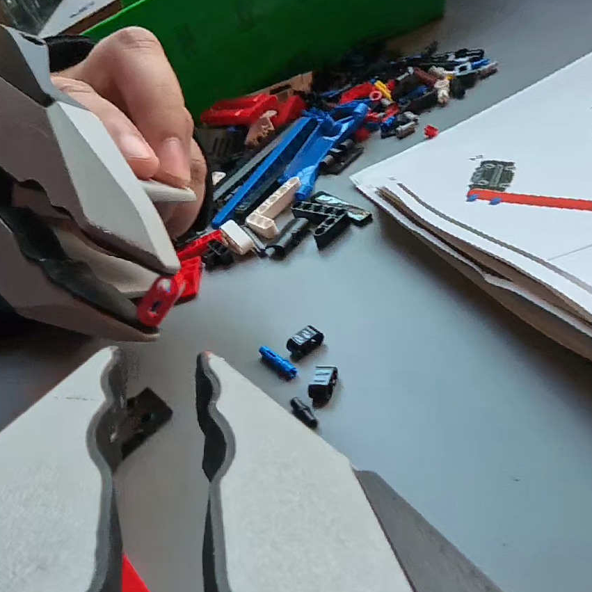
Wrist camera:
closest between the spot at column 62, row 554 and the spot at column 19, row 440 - The spot at column 62, row 554
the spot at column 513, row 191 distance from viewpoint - 27.9 cm
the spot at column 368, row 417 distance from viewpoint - 22.2 cm
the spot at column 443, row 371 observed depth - 23.0 cm
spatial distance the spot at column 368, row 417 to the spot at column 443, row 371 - 3.3 cm
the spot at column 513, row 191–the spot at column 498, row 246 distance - 5.0 cm
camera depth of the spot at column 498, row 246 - 23.8 cm
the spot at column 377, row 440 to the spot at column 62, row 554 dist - 15.8 cm
